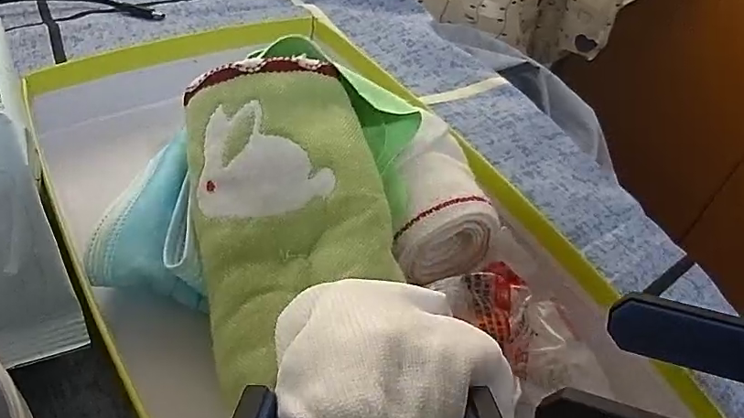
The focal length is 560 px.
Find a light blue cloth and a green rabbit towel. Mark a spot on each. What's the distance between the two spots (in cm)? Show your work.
Light blue cloth: at (144, 242), depth ≈ 16.9 cm
Green rabbit towel: at (291, 209), depth ≈ 16.0 cm
Offset across the image ≈ 4.9 cm
Depth offset = 16.9 − 16.0 = 0.9 cm
Straight-line distance = √(offset across the image² + depth offset²) = √(4.9² + 0.9²) = 5.0 cm
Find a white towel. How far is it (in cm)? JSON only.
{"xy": [448, 221], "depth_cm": 17.6}
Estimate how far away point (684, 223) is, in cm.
88.3
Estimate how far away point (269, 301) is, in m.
0.15
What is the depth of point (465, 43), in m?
0.69
